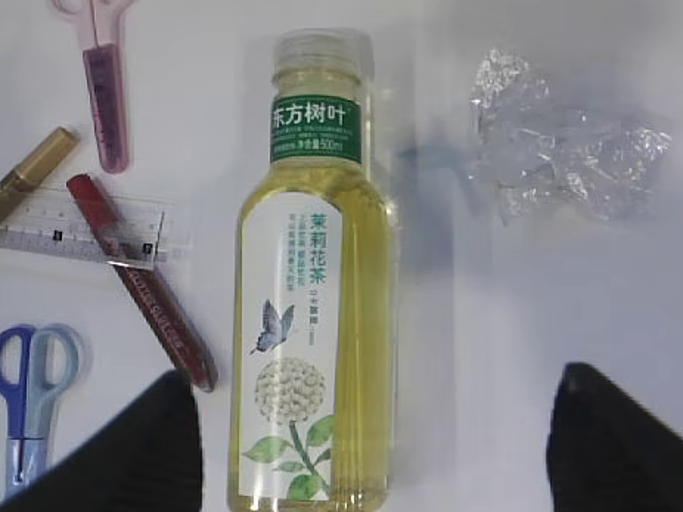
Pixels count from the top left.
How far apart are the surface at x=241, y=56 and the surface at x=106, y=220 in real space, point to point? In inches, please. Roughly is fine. 4 inches
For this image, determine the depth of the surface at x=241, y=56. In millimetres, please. 376 millimetres
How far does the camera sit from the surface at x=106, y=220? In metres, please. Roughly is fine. 0.37 metres
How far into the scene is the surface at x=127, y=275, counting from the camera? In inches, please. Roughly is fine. 14 inches
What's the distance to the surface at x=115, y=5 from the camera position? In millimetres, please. 398 millimetres
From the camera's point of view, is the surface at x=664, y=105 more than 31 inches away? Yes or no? No
